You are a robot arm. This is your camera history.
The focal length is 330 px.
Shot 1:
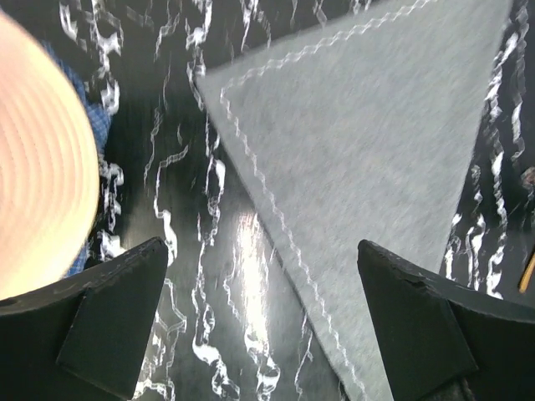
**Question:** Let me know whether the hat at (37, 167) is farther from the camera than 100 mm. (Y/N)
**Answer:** Y.

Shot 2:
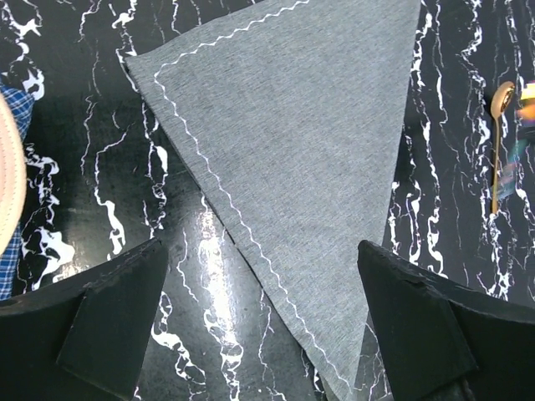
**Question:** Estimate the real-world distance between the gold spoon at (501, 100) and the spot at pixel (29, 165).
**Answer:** 639 mm.

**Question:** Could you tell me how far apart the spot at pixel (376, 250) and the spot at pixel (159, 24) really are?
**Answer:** 325 mm.

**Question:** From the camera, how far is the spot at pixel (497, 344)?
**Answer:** 62 mm.

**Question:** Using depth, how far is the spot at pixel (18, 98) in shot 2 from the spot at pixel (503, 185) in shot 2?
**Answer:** 647 mm.

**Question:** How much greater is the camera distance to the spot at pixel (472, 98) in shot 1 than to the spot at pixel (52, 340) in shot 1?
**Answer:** 347 mm.

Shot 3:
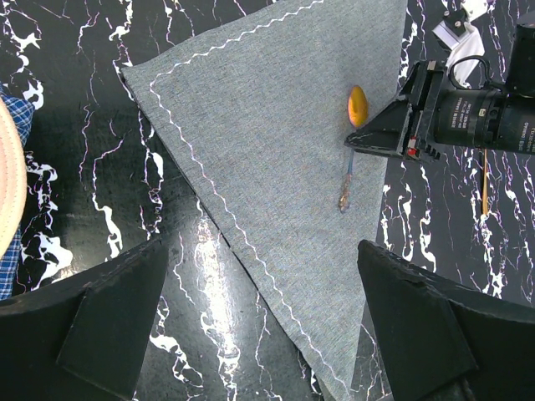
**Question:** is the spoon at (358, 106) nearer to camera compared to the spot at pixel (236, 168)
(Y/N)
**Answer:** N.

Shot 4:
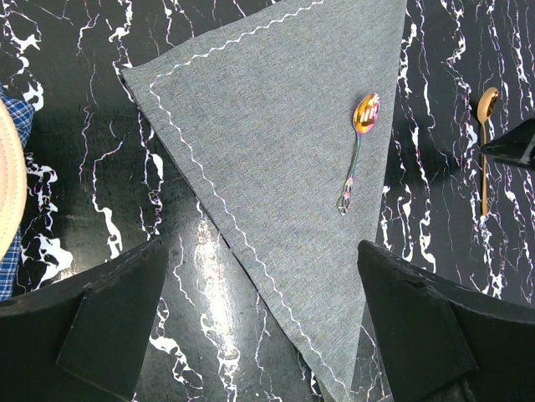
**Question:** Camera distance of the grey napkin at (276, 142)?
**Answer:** 394 mm.

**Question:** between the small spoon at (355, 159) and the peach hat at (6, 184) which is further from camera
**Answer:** The small spoon.

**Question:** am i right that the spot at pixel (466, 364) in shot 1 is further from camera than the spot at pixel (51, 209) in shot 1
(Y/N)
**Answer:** N.

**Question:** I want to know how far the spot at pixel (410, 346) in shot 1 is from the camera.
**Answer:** 97 mm.

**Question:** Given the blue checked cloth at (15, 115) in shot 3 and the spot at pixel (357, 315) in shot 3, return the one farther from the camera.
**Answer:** The spot at pixel (357, 315) in shot 3.

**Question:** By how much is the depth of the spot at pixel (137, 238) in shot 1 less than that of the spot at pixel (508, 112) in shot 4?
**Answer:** 255 mm.

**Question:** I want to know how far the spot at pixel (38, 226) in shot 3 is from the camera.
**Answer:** 301 mm.

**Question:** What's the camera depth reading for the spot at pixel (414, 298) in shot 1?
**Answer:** 95 mm.

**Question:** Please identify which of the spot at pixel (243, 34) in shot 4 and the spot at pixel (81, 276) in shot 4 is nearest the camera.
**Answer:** The spot at pixel (81, 276) in shot 4.

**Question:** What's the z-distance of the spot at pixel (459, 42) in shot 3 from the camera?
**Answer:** 346 mm.

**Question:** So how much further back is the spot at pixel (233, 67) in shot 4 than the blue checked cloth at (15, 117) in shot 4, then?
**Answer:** 157 mm.

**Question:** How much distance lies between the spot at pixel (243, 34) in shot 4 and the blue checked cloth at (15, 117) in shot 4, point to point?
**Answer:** 256 mm.

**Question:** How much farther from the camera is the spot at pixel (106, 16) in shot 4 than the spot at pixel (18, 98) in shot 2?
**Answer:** 117 mm.

